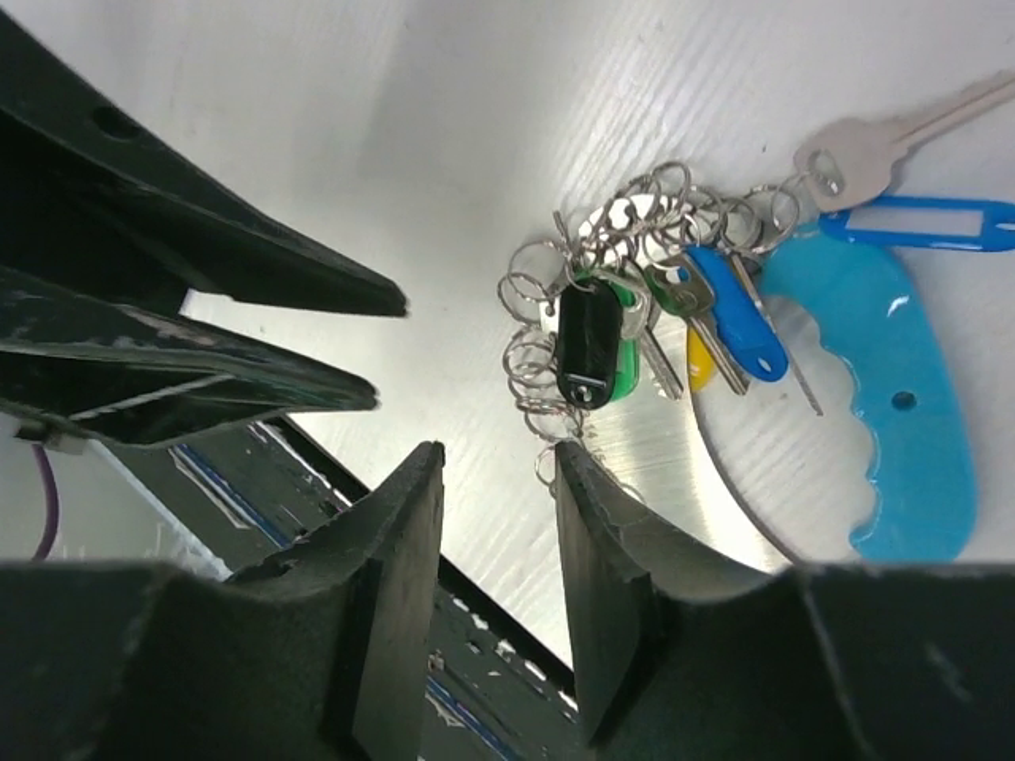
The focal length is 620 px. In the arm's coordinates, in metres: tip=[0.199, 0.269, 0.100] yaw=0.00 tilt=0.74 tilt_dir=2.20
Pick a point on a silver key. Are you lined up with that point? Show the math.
Silver key: pixel (847, 159)
Where the gripper would land if lowered straight down: (604, 371)
Gap right in the picture ≈ 0.064 m
Gap up in the picture ≈ 0.069 m
Picture right, in the arm's axes = (cos(yaw), sin(yaw)) = (cos(0.00), sin(0.00)) = (1.000, 0.000)
Picture up, in the arm's axes = (-sin(yaw), cos(yaw)) = (0.000, 1.000)
Move = gap right × picture right + gap up × picture up = 0.064 × (1.000, 0.000) + 0.069 × (0.000, 1.000) = (0.064, 0.069) m
Goal = tip + move = (0.199, 0.269) + (0.064, 0.069) = (0.263, 0.338) m
Length of the move = √(0.064² + 0.069²) = 0.094 m
Lined up (within 0.02 m)? 0.094 ≥ 0.02, so no
